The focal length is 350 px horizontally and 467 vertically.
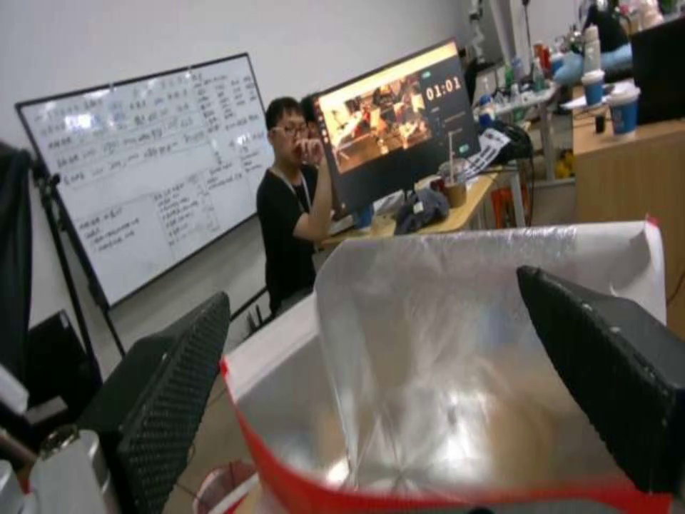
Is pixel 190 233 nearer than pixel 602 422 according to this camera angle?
No

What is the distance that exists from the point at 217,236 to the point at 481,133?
1.716 meters

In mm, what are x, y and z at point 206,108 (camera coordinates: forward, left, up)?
(2335, 897, 756)

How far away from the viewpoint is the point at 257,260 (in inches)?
109.44

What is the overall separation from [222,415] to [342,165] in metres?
1.634

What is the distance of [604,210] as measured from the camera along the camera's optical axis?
1282 millimetres

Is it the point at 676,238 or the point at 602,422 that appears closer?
the point at 602,422

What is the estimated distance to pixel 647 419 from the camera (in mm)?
69

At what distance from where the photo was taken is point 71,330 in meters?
1.922

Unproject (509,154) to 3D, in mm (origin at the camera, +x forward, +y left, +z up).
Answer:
(1553, -759, 351)

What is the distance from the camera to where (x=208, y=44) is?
2.407m

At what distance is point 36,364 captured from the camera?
186.0 cm

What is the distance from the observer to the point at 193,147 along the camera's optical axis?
7.427 ft

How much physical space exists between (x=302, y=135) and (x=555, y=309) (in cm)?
157.1

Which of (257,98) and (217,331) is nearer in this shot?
(217,331)

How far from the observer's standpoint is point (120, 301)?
1.960 metres

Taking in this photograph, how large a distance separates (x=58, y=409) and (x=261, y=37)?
90.18 inches

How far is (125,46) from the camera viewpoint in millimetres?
2055

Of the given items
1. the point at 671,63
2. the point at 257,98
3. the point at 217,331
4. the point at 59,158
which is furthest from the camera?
the point at 257,98

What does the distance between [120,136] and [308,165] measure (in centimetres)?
112.6

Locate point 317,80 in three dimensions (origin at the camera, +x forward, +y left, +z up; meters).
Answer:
(3.120, 0.199, 1.201)

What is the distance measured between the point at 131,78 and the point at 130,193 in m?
0.504

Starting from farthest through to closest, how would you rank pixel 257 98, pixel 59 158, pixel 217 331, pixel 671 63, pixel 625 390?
pixel 257 98 > pixel 59 158 > pixel 671 63 > pixel 217 331 > pixel 625 390
